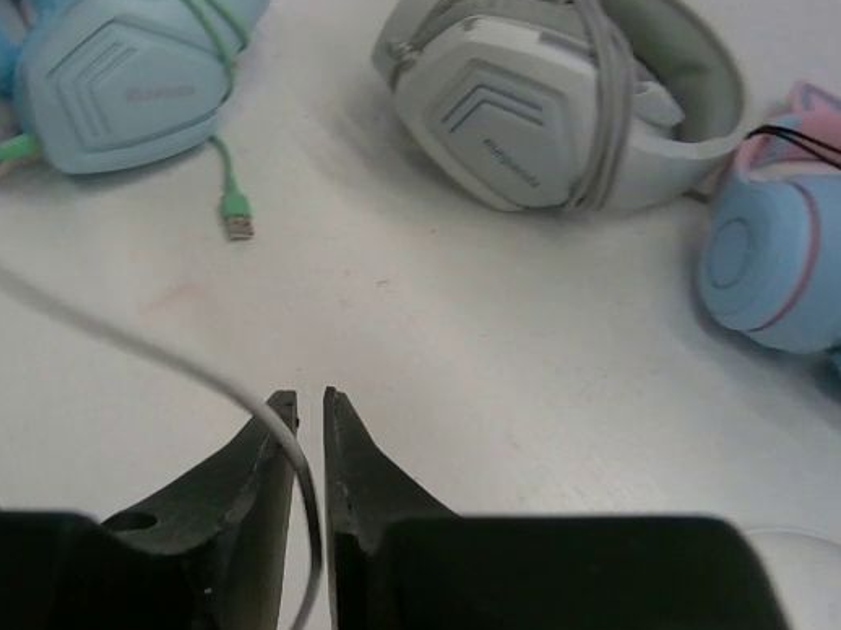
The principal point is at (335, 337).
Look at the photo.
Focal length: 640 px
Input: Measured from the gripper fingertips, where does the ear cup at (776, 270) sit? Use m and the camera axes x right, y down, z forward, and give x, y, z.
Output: (0.191, -0.045, 0.114)
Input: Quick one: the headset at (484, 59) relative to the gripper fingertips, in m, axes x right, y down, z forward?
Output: (0.073, -0.141, 0.133)
